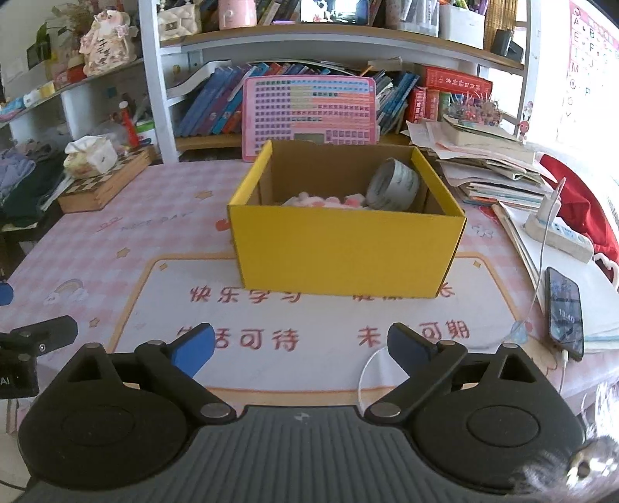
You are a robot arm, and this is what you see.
Using depth, how far is pixel (x=291, y=81) from pixel (x=449, y=230)? Answer in centimetres. 54.5
Measure how far pixel (x=187, y=166) and pixel (x=90, y=114) are from each other. Answer in centimetres. 57.1
How much depth separates pixel (x=392, y=147) from pixel (x=90, y=114)? Answer in centimetres. 34.2
Estimate the true distance between pixel (x=385, y=18) and pixel (x=392, y=147). Answer in centimetres. 41.8
Please identify which of pixel (x=385, y=18) and pixel (x=175, y=319) is nearest the camera. pixel (x=175, y=319)
Is the separation between pixel (x=291, y=81) and the camera under 26 centimeters? Answer yes or no. no
Does pixel (x=187, y=166) appear closer to the camera than pixel (x=449, y=230) in this picture? Answer yes or no. no
